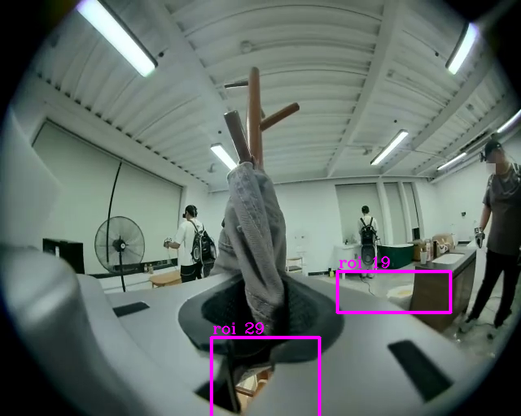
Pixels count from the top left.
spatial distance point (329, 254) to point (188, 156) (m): 5.71
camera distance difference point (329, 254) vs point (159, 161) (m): 1.20
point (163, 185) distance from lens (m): 3.33
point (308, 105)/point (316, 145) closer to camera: point (308, 105)
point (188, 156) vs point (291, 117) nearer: point (291, 117)
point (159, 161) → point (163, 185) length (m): 0.82
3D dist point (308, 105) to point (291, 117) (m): 0.42
